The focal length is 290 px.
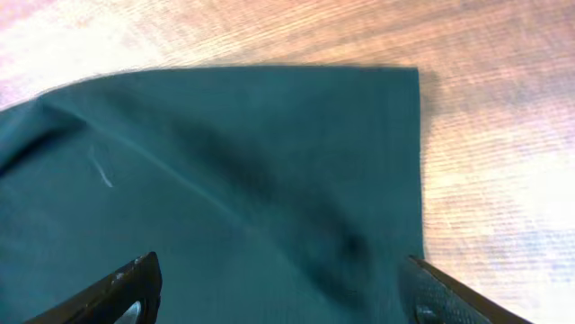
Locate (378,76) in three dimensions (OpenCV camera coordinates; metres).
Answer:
(0.043, -0.038, 0.133)

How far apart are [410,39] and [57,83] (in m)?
0.226

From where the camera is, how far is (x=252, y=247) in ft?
0.484

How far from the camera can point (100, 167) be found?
18.4 centimetres

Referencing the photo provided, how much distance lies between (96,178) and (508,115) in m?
0.223

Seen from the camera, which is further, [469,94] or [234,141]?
[234,141]

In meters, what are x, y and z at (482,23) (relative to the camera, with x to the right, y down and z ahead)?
(0.083, -0.058, 0.121)

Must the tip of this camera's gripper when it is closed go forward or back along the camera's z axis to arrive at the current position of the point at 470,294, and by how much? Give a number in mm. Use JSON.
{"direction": "back", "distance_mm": 29}

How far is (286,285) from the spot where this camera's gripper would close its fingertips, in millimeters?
53

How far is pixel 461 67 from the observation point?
123 millimetres

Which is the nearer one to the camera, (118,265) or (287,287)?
(287,287)

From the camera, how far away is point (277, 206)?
0.145 m

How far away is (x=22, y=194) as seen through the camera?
0.675 feet

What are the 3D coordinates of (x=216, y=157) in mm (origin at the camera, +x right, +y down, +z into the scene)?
(-36, -2, 157)

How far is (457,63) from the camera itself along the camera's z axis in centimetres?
12.3

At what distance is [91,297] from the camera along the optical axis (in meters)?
0.063

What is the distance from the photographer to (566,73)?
4.39 inches

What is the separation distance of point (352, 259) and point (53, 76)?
0.760ft

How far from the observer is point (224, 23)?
161 mm

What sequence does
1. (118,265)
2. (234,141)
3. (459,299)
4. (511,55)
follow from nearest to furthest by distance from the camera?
(459,299)
(511,55)
(234,141)
(118,265)

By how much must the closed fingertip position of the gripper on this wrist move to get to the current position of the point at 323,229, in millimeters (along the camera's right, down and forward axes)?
(19, -3, 42)

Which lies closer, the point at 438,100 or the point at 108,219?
the point at 438,100

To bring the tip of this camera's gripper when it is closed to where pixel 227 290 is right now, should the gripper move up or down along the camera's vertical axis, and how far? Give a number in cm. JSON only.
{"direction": "down", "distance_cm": 3.2}

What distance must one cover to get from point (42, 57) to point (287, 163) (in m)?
0.202

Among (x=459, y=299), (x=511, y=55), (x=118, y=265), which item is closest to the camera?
(x=459, y=299)

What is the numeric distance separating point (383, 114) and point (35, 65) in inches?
9.62
